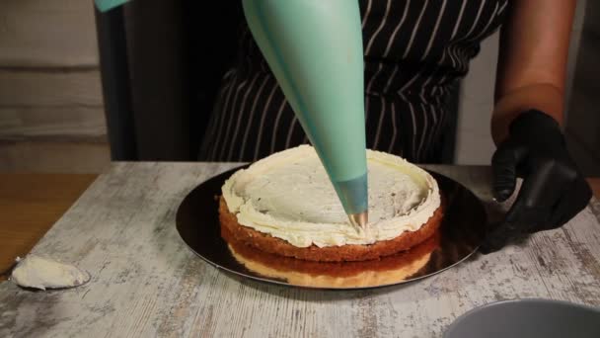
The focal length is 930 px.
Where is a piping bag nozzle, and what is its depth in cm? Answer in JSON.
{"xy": [354, 200], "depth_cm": 77.2}
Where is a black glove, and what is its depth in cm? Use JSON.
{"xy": [539, 180], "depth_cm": 86.6}
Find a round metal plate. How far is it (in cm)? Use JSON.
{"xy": [333, 275], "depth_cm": 79.8}
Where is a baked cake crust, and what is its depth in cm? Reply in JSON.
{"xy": [328, 250], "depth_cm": 81.2}
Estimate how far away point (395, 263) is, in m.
0.817
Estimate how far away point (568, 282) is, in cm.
82.5
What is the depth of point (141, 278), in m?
0.838
